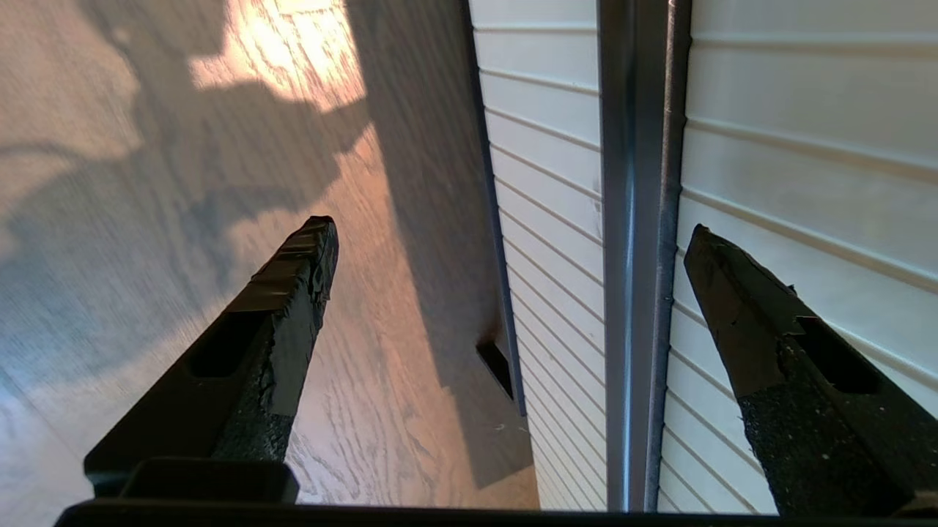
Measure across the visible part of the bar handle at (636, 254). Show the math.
Actual span: about 2.5 cm
Edges: (604, 255), (675, 254)
Span in the image = sqrt((675 - 604)^2 + (255 - 254)^2) = 71 px
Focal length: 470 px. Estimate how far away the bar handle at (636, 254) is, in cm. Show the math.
Depth = focal length * actual span / span in the image = 470 * 2.5 / 71 = 16.5 cm
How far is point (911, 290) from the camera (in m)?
0.10
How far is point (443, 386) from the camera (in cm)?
50.8
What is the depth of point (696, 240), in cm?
12.4
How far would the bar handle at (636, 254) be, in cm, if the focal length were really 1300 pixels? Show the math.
Depth = focal length * actual span / span in the image = 1300 * 2.5 / 71 = 45.8 cm
